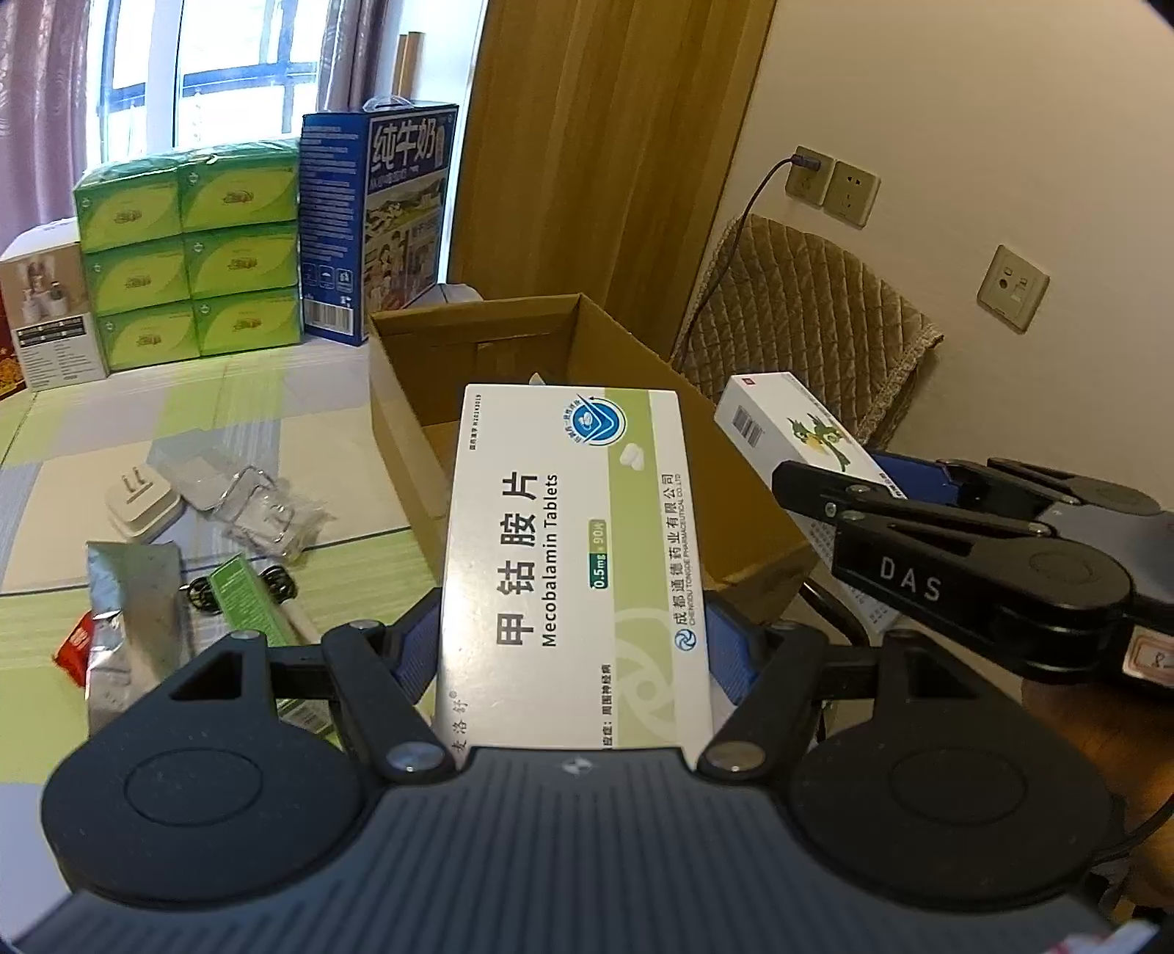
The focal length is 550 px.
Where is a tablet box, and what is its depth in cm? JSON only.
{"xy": [574, 564], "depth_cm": 14.3}
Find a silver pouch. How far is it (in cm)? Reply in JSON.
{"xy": [137, 624], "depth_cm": 25.5}
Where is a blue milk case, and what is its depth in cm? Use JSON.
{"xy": [374, 221], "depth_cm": 54.3}
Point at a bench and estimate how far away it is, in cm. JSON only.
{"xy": [314, 432], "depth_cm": 49.2}
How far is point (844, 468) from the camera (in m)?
0.20
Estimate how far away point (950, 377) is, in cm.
62.6
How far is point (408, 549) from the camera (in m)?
0.42
